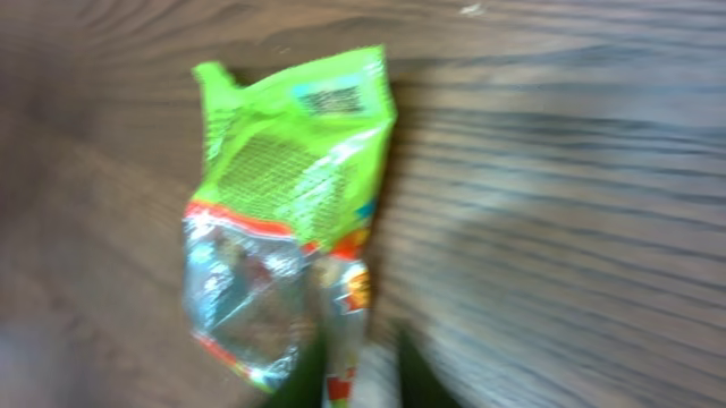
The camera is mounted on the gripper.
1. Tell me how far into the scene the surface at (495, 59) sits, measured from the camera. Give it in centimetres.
14.7 cm
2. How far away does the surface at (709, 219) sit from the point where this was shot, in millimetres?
122 mm
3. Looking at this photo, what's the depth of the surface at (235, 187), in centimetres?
15.8 cm
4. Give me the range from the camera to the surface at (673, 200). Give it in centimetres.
12.6 cm
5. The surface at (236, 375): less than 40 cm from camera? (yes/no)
Yes
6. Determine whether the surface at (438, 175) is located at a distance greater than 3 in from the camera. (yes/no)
Yes
